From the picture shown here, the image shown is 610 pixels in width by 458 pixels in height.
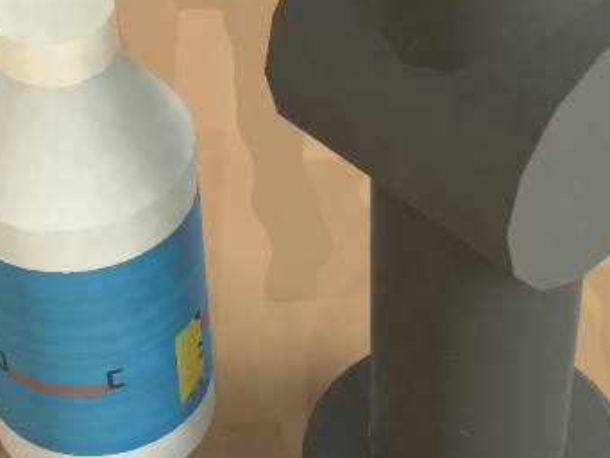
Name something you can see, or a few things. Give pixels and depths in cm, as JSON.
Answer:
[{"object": "bottle", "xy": [81, 242], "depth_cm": 49.7}]

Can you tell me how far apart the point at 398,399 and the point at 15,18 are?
0.421 ft

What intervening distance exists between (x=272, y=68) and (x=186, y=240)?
93 mm

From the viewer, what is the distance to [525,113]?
39.7cm

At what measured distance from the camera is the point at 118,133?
0.493m

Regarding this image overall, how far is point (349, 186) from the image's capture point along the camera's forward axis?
648 millimetres

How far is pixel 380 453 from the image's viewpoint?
1.691ft

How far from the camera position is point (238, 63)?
2.270 ft

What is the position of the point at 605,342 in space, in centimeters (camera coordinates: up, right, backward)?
(-3.3, 8.8, -59.9)

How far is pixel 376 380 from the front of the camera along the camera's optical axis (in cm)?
49.8

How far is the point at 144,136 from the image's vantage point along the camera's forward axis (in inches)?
19.61

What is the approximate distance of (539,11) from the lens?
0.396 meters

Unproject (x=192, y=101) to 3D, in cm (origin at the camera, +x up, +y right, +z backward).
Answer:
(4.2, -3.7, -67.9)
